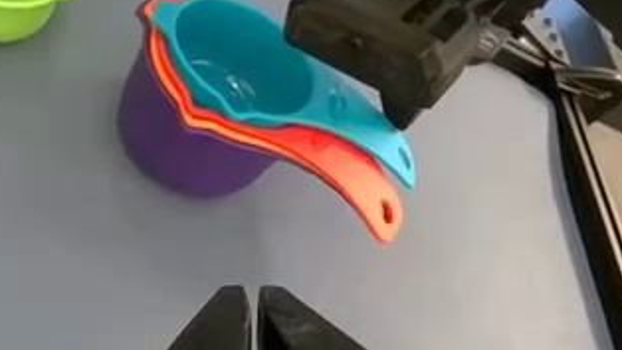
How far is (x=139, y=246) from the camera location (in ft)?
0.89

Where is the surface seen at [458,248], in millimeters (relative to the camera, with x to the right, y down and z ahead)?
(83, 43, 389)

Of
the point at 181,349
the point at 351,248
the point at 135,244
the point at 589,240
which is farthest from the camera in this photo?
the point at 589,240

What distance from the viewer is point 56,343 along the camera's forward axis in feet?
0.74

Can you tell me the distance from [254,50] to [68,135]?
0.313 feet

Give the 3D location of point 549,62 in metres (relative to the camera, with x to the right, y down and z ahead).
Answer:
(0.182, -0.087, 0.546)

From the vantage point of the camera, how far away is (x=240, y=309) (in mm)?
95

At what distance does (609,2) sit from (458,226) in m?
0.18

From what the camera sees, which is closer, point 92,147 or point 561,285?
point 92,147

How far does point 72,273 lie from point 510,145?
0.34 metres

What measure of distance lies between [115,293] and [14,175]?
6.6 centimetres

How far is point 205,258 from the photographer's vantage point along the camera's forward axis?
28.7 centimetres

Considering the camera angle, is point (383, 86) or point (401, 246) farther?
point (401, 246)

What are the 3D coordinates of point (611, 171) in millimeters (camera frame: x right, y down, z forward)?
(1050, -8, 2507)

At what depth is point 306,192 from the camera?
13.60 inches

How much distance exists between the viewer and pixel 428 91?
0.20 m

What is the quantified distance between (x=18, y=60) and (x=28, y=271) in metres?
0.11

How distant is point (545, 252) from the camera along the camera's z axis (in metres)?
0.43

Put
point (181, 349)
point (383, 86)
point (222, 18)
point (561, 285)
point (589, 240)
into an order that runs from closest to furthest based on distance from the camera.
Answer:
point (181, 349)
point (383, 86)
point (222, 18)
point (561, 285)
point (589, 240)

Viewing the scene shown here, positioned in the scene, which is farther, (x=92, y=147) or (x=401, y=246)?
(x=401, y=246)

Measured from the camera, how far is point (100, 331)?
23.9cm

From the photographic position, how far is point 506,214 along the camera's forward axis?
43.5 cm

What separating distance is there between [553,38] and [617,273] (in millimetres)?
229
